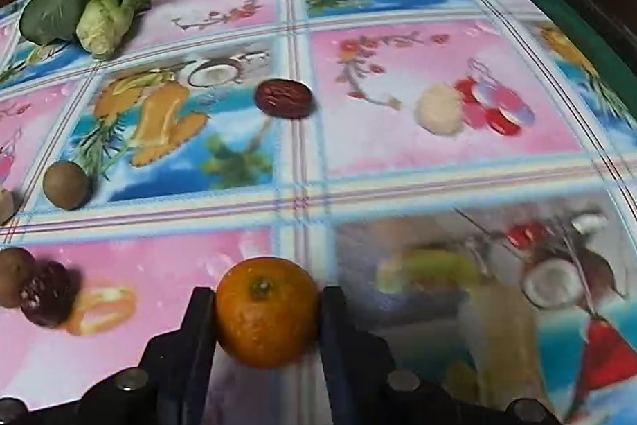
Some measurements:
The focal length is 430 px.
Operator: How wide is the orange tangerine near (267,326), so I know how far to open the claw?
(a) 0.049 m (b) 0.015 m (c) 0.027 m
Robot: c
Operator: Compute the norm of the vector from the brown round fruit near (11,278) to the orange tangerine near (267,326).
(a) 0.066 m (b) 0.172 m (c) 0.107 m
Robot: c
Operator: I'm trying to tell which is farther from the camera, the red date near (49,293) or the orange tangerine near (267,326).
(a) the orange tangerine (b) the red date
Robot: b
